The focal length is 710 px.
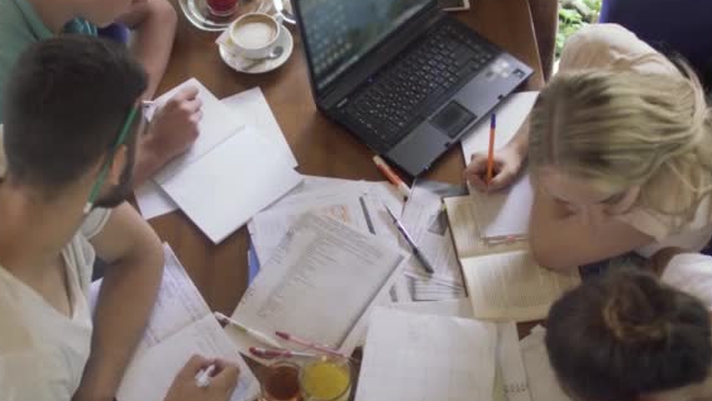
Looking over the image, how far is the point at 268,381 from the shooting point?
40.9 inches

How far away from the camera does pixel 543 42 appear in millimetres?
1891

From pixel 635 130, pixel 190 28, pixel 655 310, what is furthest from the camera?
pixel 190 28

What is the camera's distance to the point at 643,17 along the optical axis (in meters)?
1.59

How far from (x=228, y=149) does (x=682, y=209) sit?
78 cm

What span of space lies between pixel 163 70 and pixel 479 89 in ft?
2.02

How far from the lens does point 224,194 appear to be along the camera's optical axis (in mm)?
1247

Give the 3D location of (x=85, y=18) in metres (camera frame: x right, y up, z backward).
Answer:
(-0.49, 0.33, -1.28)

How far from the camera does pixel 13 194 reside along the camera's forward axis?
98 centimetres

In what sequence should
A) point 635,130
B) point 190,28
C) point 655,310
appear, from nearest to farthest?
1. point 655,310
2. point 635,130
3. point 190,28

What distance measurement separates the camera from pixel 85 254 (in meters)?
1.13

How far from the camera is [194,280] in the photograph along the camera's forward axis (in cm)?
116

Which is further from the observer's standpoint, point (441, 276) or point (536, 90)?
point (536, 90)

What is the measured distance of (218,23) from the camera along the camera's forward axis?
1.47 metres

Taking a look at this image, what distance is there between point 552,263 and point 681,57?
628mm

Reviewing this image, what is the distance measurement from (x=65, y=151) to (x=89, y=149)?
28mm

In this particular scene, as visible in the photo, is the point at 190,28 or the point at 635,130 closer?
the point at 635,130

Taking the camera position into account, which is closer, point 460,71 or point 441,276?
point 441,276

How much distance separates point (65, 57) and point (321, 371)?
1.80 feet

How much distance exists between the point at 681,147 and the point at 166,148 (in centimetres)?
86

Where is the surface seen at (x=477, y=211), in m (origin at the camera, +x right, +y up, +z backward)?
(0.21, -0.02, -1.21)

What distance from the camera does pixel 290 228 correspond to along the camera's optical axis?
121cm

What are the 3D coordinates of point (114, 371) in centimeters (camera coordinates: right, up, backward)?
(-36, -25, -106)
